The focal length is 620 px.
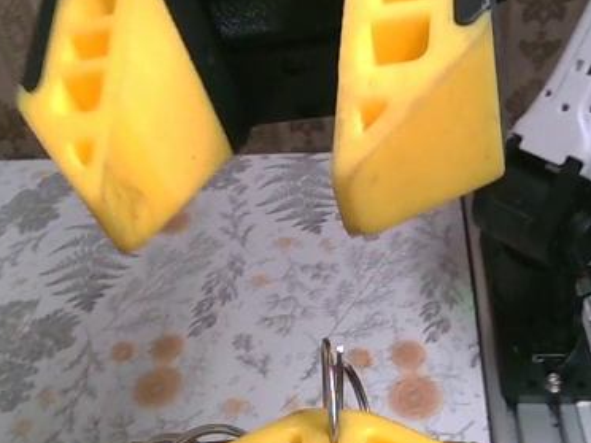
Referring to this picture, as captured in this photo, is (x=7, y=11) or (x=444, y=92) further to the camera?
(x=7, y=11)

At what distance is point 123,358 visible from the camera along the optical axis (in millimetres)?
529

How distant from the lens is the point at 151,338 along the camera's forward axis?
54.4 centimetres

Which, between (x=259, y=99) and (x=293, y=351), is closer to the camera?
(x=259, y=99)

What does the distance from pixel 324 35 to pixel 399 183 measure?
0.07 m

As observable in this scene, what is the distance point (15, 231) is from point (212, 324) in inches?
11.42

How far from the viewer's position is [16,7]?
78.3 cm

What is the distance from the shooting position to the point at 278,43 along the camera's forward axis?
16.8 cm

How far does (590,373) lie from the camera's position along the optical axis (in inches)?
17.80

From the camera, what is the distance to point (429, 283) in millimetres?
556

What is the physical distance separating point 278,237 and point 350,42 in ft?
1.74

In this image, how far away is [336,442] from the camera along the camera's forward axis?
79mm

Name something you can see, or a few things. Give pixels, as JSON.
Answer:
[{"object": "thin metal keyring", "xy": [332, 391]}]

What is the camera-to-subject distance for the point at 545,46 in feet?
2.28

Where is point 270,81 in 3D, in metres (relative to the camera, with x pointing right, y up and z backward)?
(-0.007, 0.040, -0.176)

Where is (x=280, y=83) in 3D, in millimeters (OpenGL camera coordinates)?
(-4, 39, -176)

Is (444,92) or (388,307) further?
(388,307)

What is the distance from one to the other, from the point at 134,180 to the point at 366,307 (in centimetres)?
43.8
